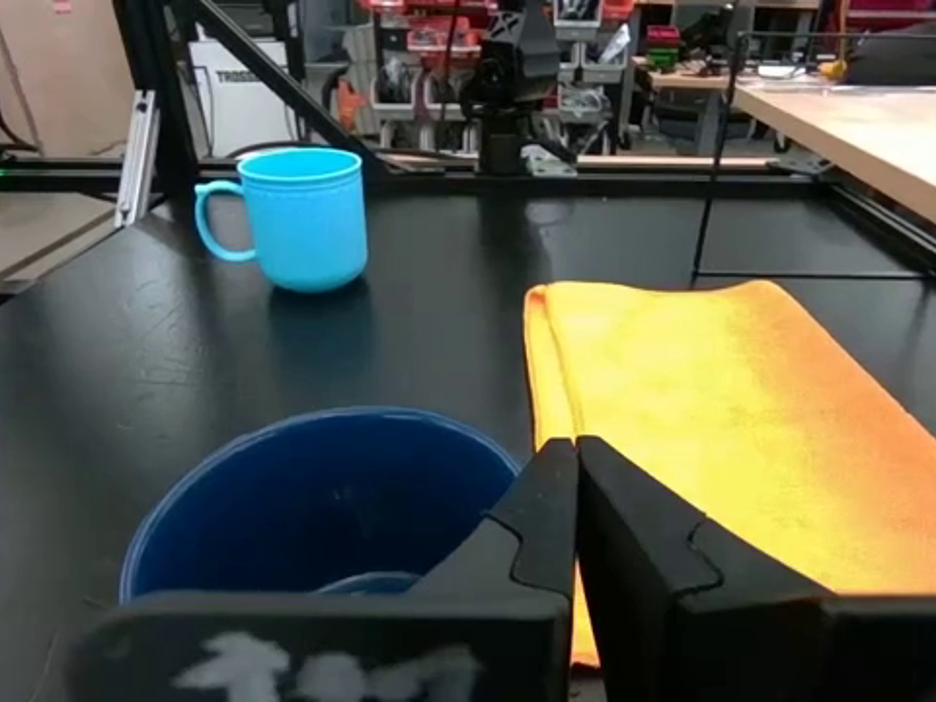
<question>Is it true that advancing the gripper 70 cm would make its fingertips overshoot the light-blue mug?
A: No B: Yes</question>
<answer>B</answer>
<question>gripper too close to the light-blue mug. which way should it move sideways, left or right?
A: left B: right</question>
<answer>B</answer>
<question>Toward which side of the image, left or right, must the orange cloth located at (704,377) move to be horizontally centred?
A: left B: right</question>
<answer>A</answer>
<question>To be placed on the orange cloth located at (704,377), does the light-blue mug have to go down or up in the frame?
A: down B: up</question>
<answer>A</answer>
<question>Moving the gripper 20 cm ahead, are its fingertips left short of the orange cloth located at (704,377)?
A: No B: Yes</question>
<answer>B</answer>
